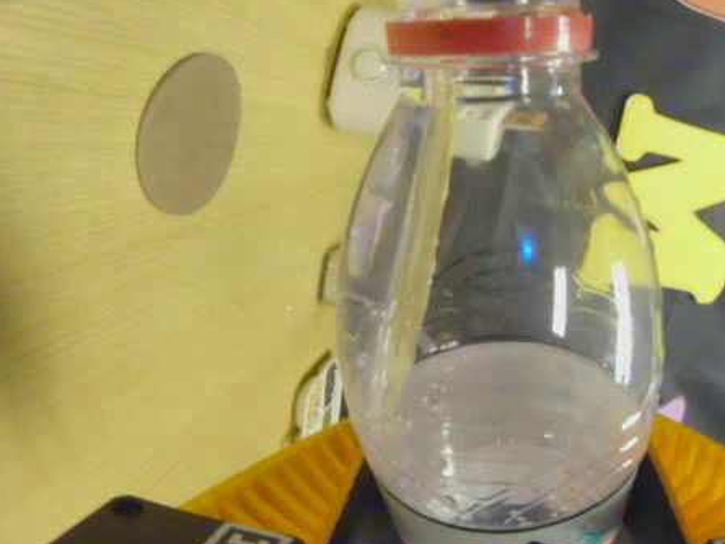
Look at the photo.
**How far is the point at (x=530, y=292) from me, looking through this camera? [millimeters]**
77 mm

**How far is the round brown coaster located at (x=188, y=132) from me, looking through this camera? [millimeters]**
315 mm

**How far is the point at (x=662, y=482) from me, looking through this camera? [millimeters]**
92 mm

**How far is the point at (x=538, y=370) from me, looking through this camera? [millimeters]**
80 mm

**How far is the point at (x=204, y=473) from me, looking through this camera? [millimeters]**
459 mm

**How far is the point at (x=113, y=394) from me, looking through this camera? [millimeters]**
309 mm

